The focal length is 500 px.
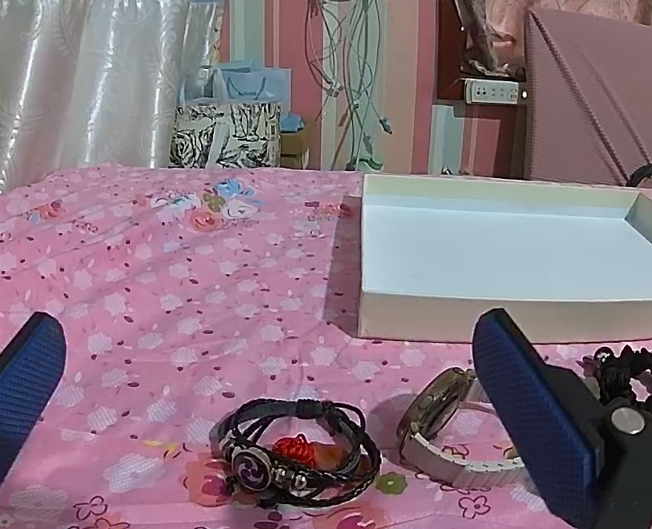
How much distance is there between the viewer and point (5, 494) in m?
0.167

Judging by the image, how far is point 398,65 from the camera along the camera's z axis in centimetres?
117.6

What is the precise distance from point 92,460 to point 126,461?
16 millimetres

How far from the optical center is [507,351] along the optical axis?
0.319ft

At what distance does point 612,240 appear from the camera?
0.448 m

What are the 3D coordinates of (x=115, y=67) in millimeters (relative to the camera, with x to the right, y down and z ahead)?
(-297, -274, 621)

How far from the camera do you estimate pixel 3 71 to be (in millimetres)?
438

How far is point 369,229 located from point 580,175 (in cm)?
92.7

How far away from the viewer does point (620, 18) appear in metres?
1.079

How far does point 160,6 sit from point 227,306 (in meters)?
0.521

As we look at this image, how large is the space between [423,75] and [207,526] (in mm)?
1201

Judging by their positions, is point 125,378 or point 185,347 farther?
point 185,347

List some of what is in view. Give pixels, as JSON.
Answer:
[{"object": "black bracelet", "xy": [303, 453]}]

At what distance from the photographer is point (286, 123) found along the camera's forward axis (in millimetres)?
1050

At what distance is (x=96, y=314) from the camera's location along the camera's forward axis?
11.43 inches

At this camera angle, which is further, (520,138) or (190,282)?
(520,138)

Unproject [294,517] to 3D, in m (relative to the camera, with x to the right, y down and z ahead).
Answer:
(-0.010, 0.105, 0.186)

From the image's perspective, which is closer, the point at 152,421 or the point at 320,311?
the point at 152,421
